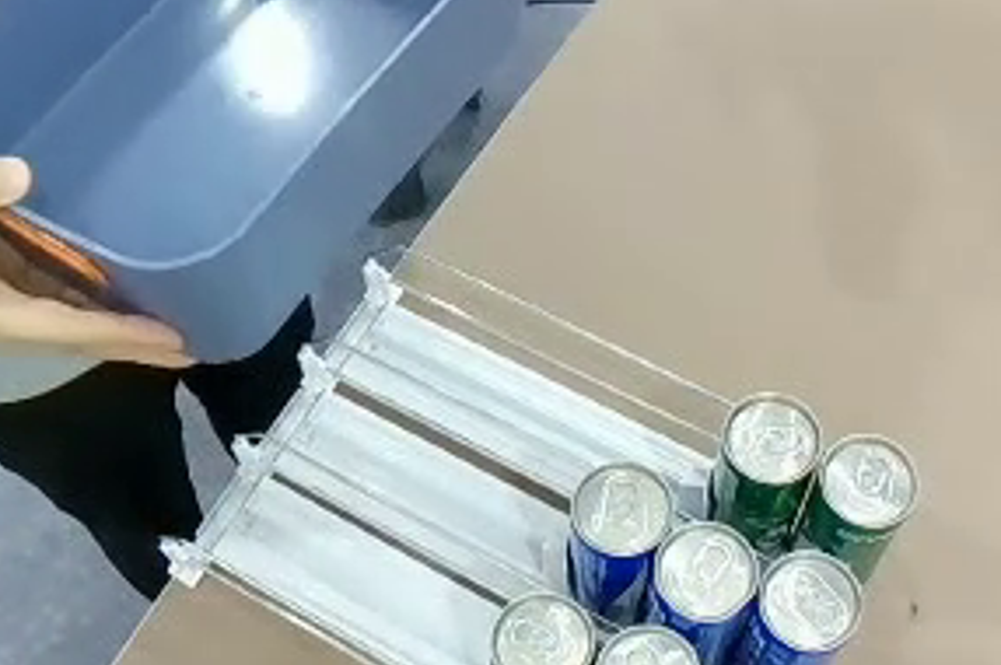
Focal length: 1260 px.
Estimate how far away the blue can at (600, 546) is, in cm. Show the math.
Physical size: about 4.3 cm
Opposite edges: (568, 546), (656, 546)
Apparent size = 656 - 568 = 88 px
Distance = focal length * physical size / apparent size = 1260 * 4.3 / 88 = 61.6 cm
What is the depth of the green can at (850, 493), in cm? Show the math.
Physical size: about 4.8 cm
Opposite edges: (821, 475), (901, 526)
Apparent size = sqrt((901 - 821)^2 + (526 - 475)^2) = 95 px
Distance = focal length * physical size / apparent size = 1260 * 4.8 / 95 = 63.7 cm
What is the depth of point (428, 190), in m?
2.029
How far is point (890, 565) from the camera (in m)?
0.747
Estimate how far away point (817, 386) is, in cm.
79.9
